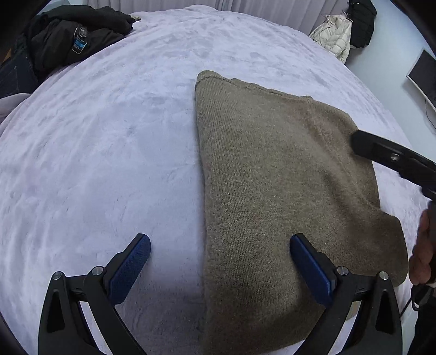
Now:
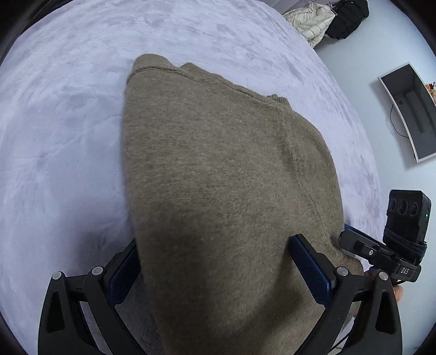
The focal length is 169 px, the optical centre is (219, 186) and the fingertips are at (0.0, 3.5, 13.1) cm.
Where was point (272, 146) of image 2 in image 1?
[300, 126]
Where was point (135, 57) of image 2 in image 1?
[196, 75]
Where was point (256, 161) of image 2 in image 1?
[290, 133]
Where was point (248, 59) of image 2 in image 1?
[278, 76]
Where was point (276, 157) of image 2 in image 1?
[305, 133]
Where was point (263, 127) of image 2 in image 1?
[292, 114]
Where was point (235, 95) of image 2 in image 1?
[268, 95]
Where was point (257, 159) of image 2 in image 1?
[290, 133]
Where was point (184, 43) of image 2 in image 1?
[228, 68]
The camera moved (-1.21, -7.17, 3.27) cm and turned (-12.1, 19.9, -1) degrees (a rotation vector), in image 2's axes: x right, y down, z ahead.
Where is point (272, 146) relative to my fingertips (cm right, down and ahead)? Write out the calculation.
In image 1: (300, 126)
Lens distortion: too large to triangulate
Depth: about 13.9 cm
Right of the camera: about 4.6 cm
Down from the camera: about -3.5 cm
Offset = (right, down, depth) - fingertips = (4.6, -3.5, 13.9) - (0.0, 3.5, 13.1) = (4.6, -7.0, 0.8) cm
Between the fingers? no
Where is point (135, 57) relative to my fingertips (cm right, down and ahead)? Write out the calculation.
In image 1: (196, 75)
Lens distortion: too large to triangulate
Depth: about 11.7 cm
Right of the camera: about -8.6 cm
Down from the camera: about -13.1 cm
Offset = (right, down, depth) - fingertips = (-8.6, -13.1, 11.7) - (0.0, 3.5, 13.1) = (-8.6, -16.6, -1.4) cm
Between the fingers? no
